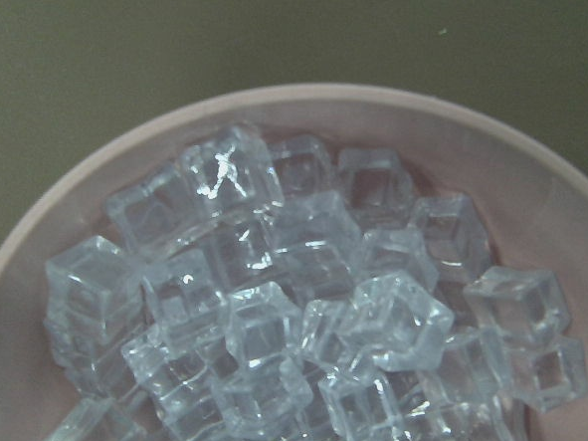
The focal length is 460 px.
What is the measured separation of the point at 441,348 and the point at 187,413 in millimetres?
88

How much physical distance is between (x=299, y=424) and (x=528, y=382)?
0.256ft

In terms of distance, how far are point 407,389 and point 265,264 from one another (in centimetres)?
6.5

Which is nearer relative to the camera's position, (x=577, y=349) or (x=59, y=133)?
(x=577, y=349)

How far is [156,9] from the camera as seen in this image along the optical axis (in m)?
0.199

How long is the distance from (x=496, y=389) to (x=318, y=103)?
0.113m

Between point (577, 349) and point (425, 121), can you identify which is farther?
point (577, 349)

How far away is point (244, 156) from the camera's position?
0.132 meters

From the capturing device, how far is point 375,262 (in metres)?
0.149

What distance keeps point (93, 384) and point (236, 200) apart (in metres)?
0.082

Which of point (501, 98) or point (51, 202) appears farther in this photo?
point (501, 98)

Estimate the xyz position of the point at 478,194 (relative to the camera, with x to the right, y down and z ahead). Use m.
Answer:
(0.058, -0.008, 0.146)

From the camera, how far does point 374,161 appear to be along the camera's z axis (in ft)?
0.489

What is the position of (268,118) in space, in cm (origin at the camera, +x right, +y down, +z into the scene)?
(-0.7, -2.7, 12.6)

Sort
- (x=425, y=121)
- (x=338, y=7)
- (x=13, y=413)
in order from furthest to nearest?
1. (x=338, y=7)
2. (x=13, y=413)
3. (x=425, y=121)

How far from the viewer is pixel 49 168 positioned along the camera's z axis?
0.691 ft

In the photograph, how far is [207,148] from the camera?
5.08 inches

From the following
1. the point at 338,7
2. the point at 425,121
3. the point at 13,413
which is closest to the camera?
the point at 425,121

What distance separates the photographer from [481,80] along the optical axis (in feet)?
0.648

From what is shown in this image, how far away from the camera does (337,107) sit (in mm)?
117

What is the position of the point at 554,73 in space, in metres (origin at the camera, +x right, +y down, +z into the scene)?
(0.111, -0.063, 0.196)

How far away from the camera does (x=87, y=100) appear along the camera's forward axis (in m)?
0.205

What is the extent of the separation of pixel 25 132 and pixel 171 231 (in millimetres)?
116
